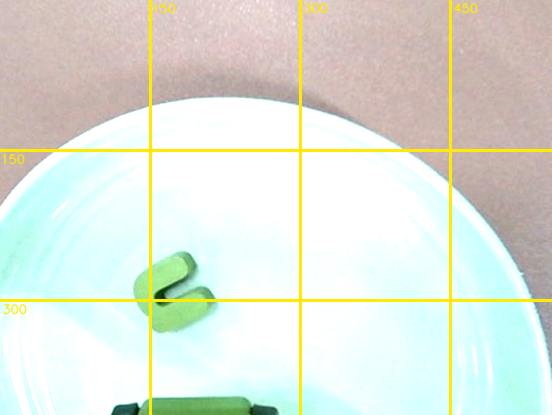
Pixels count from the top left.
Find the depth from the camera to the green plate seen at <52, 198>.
It's 18.3 centimeters away.
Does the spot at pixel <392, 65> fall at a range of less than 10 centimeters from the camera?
no
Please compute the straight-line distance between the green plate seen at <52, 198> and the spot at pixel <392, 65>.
12.0 centimeters or so.
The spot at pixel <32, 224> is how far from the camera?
Looks like 18.6 centimeters.
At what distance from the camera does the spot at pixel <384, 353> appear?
Looks like 19.3 centimeters.
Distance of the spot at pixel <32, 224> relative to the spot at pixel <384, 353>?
approx 13.0 centimeters
